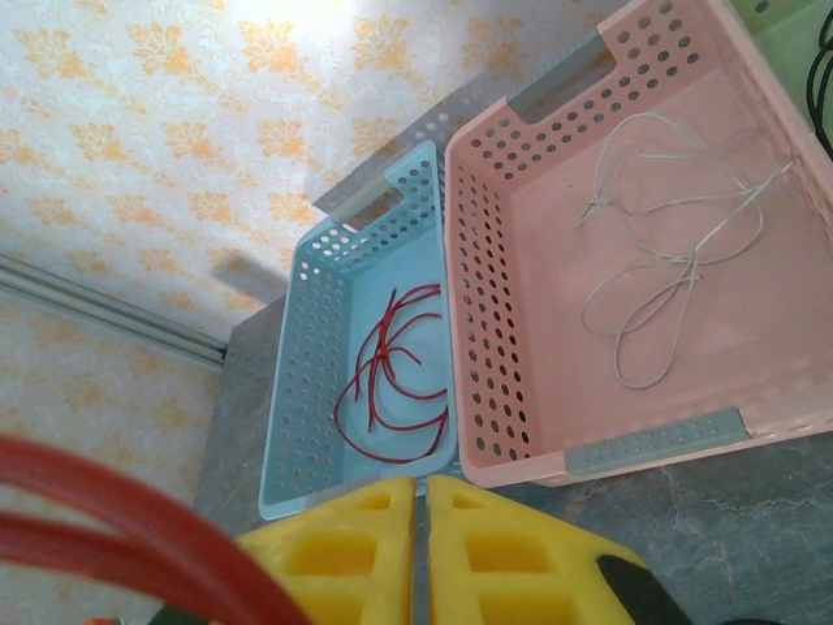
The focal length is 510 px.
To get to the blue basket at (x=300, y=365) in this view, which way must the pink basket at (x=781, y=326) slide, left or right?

left

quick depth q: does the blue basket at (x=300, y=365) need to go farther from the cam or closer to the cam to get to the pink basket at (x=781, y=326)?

closer

